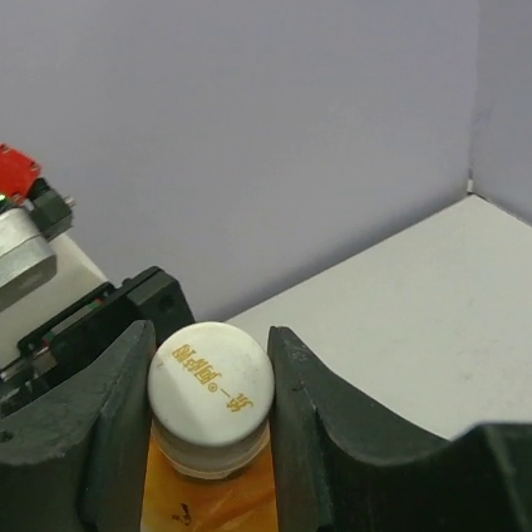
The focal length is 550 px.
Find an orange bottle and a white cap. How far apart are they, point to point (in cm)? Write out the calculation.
Orange bottle: at (208, 515), depth ≈ 14.0 cm
White cap: at (208, 373), depth ≈ 12.7 cm
Difference across the image ≈ 4.0 cm
Depth difference = 14.0 - 12.7 = 1.3 cm
Distance = sqrt(difference across the image^2 + depth difference^2) = sqrt(4.0^2 + 1.3^2) = 4.2 cm
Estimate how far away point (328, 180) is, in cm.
82.0
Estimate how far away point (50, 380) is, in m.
0.228
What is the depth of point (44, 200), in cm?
21.4
